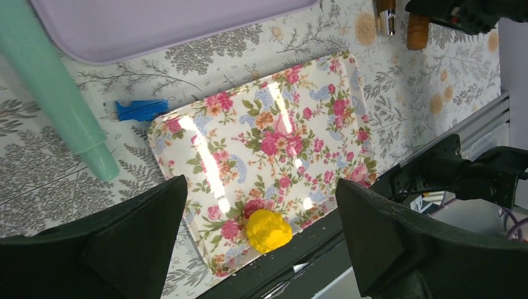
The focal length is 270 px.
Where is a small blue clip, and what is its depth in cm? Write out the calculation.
Position in the image: (142, 109)
Opposite edges: (141, 100), (142, 121)
Size in the image = sqrt((142 - 141)^2 + (121 - 100)^2) = 21 px
Actual size ≈ 2.1 cm
Depth = focal length * actual size / size in the image = 270 * 2.1 / 21 = 27.0 cm
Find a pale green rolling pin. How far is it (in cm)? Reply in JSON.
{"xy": [56, 93], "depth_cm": 22.2}
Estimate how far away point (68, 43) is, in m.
0.241
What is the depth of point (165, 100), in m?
0.274
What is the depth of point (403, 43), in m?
0.439
